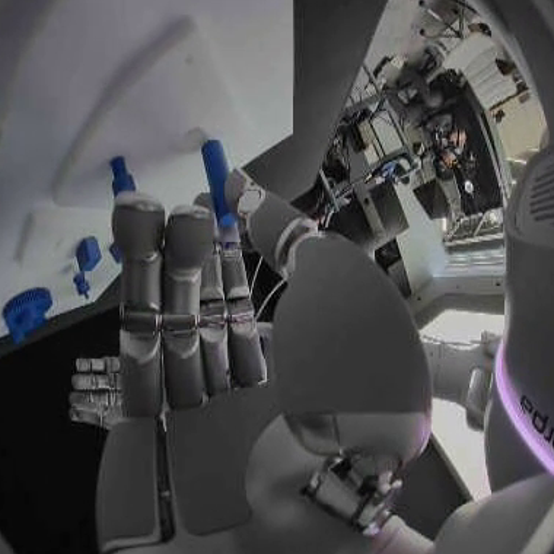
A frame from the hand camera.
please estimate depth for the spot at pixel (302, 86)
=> 14.0 centimeters
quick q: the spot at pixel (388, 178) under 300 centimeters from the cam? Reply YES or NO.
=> YES
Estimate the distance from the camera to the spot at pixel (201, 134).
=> 11.9 centimeters
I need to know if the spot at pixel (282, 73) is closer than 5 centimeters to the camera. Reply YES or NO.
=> NO
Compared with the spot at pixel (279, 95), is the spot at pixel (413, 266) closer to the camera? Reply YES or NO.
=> NO
